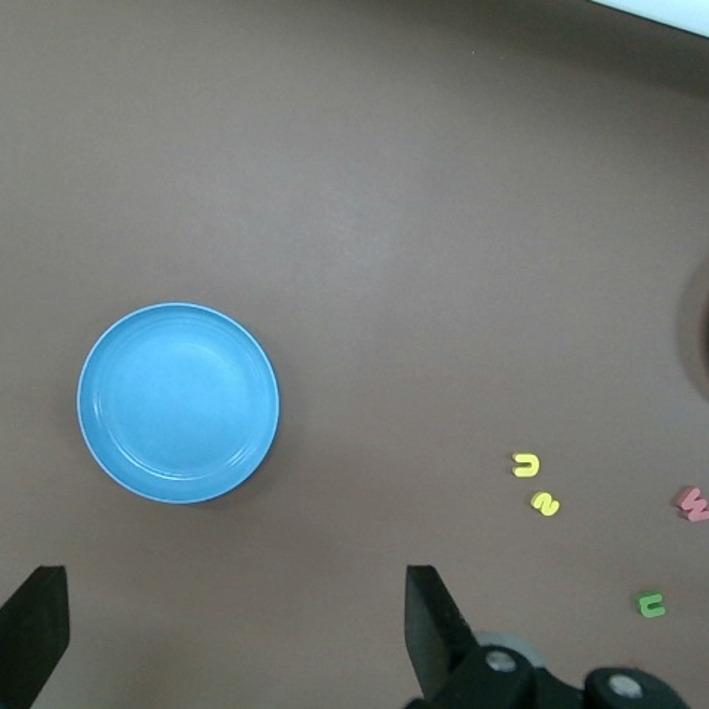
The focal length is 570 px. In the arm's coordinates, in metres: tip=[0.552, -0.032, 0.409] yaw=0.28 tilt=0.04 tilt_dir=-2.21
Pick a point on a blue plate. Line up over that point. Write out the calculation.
Blue plate: pixel (176, 395)
Going straight down, the gripper lands at: (276, 380)
Gap right in the image ≈ -0.102 m
Gap up in the image ≈ -0.015 m
Image right, in the arm's axes = (cos(yaw), sin(yaw)) = (cos(0.28), sin(0.28)) = (0.961, 0.276)
Image up, in the arm's axes = (-sin(yaw), cos(yaw)) = (-0.276, 0.961)
Move = gap right × image right + gap up × image up = -0.102 × (0.961, 0.276) + (-0.015) × (-0.276, 0.961) = (-0.094, -0.043) m
Goal = tip + move = (0.552, -0.032) + (-0.094, -0.043) = (0.458, -0.075) m
Distance to move = √((-0.094)² + (-0.043)²) = 0.103 m
Lined up before moving (within 0.02 m)? 0.103 ≥ 0.02, so no
